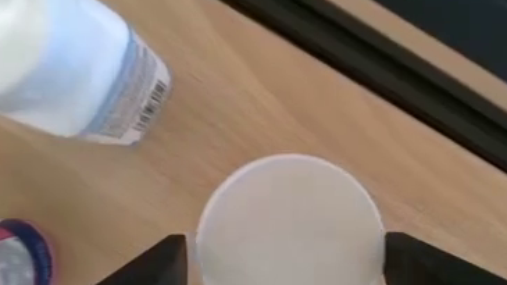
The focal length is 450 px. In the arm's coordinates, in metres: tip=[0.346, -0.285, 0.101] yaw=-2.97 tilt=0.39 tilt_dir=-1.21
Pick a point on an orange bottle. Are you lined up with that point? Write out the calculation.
Orange bottle: at (289, 248)
Going straight down, the gripper lands at: (289, 255)
Error right in the image ≈ 0.000 m
Error up in the image ≈ 0.002 m
Image right, in the arm's axes = (cos(yaw), sin(yaw)) = (cos(-2.97), sin(-2.97)) = (-0.985, -0.171)
Image up, in the arm's axes = (-sin(yaw), cos(yaw)) = (0.171, -0.985)
Move = error right · image right + error up · image up = 0.000 · (-0.985, -0.171) + 0.002 · (0.171, -0.985) = (0.000, -0.002) m
Goal = tip + move = (0.346, -0.285) + (0.000, -0.002) = (0.346, -0.287) m
Distance to move = √(0.000² + (-0.002)²) = 0.002 m
Lined up (within 0.02 m)? 0.002 < 0.02, so yes
